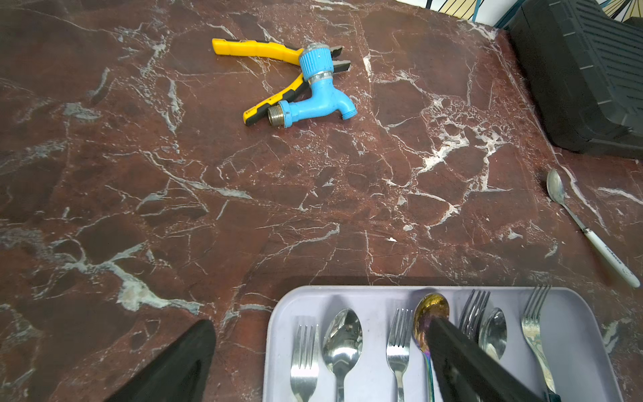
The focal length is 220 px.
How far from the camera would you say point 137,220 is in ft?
0.680

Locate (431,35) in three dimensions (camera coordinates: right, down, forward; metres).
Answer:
(0.196, -0.274, 0.399)

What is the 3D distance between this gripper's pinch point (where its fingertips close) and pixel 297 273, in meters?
0.132

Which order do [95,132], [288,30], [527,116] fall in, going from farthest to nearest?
[527,116] → [288,30] → [95,132]

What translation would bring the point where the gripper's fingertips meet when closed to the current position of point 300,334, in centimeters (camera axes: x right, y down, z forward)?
(-1.9, 6.4, 10.9)

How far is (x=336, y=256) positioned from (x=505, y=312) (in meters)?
0.207

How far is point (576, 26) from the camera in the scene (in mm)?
358

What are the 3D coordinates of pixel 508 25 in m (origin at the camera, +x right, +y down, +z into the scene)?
(0.386, -0.337, 0.464)

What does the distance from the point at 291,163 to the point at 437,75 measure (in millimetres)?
291

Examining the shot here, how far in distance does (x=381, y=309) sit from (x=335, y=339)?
0.059 m

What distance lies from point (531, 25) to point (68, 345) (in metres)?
0.729

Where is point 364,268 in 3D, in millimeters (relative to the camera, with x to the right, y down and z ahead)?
(46, 68, 241)

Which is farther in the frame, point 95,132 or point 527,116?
point 527,116

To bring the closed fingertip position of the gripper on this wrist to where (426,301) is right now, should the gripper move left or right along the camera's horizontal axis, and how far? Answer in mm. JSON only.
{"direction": "right", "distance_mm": 103}

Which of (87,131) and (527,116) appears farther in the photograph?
(527,116)

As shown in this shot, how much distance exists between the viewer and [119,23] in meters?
0.268

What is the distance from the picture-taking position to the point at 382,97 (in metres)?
0.325

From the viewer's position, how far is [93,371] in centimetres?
16.9

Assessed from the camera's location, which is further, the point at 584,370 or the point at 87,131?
the point at 584,370

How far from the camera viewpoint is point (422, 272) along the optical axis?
0.254 meters

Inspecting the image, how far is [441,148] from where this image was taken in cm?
31.8

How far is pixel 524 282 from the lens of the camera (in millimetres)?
280

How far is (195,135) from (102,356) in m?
0.195

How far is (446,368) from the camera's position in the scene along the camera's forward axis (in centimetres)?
8.3

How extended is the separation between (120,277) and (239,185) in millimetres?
123

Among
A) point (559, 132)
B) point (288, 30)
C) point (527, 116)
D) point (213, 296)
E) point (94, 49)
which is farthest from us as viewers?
point (527, 116)

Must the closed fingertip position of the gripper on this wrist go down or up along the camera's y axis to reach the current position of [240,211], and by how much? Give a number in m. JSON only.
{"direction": "up", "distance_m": 0.039}
